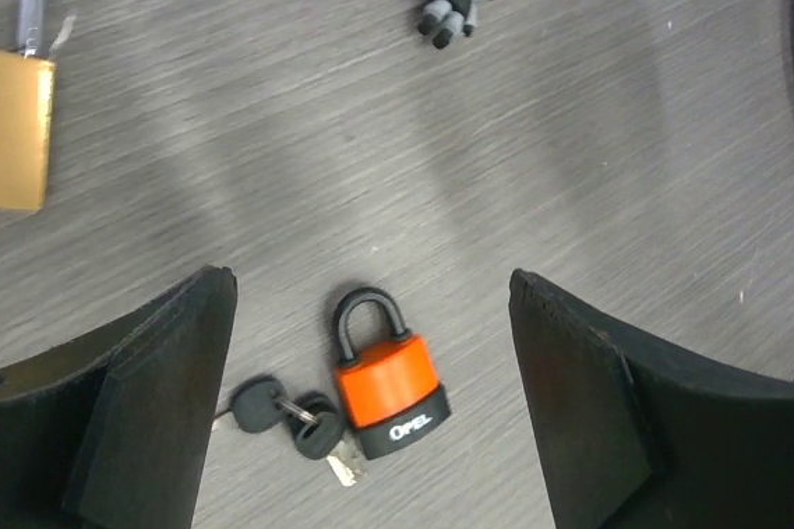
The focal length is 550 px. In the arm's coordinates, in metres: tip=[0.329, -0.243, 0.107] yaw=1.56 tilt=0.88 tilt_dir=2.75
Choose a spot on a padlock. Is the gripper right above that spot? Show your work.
Padlock: pixel (391, 388)
Spot straight below the gripper: (285, 240)
Error right in the image ≈ 0.041 m
Error up in the image ≈ -0.066 m
Image right, in the arm's axes = (cos(yaw), sin(yaw)) = (cos(1.56), sin(1.56)) = (0.011, 1.000)
Image up, in the arm's axes = (-sin(yaw), cos(yaw)) = (-1.000, 0.011)
Move = error right × image right + error up × image up = 0.041 × (0.011, 1.000) + (-0.066) × (-1.000, 0.011) = (0.066, 0.040) m
Target = tip + move = (0.329, -0.243) + (0.066, 0.040) = (0.395, -0.203) m
Distance to move = √(0.066² + 0.040²) = 0.077 m
Lined up (within 0.02 m)? 0.077 ≥ 0.02, so no
